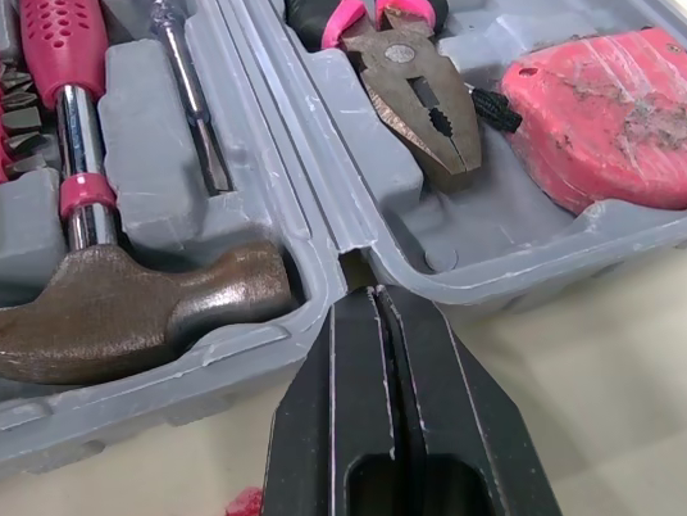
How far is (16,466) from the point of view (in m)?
0.085

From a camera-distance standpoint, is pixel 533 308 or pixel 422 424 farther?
pixel 533 308

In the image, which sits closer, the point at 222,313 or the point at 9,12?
the point at 222,313

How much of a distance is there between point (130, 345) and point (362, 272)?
4.9 cm

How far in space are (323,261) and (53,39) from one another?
3.92 inches

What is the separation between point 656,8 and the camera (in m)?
0.157

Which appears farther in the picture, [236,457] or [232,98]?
[232,98]

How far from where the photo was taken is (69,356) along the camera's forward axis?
9.0cm

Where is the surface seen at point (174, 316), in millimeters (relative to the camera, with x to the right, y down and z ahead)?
(-33, 12, 99)

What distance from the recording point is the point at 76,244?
0.349 feet

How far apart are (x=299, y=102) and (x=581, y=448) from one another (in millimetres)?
103

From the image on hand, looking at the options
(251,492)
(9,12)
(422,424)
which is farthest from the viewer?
(9,12)

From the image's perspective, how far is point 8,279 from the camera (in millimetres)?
106

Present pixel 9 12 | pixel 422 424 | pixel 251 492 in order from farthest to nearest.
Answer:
1. pixel 9 12
2. pixel 251 492
3. pixel 422 424

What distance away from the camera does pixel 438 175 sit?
12.3cm

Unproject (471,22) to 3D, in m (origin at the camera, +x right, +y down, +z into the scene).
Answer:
(0.040, -0.074, 0.161)

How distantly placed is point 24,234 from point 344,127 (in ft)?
0.255

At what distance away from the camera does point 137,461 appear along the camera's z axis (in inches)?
3.94

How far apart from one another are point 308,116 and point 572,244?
69mm

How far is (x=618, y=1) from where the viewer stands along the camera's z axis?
0.162 m

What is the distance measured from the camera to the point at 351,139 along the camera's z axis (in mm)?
126

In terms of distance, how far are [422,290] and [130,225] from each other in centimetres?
6.5

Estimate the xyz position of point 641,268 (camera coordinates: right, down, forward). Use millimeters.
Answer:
(72, 3, 123)
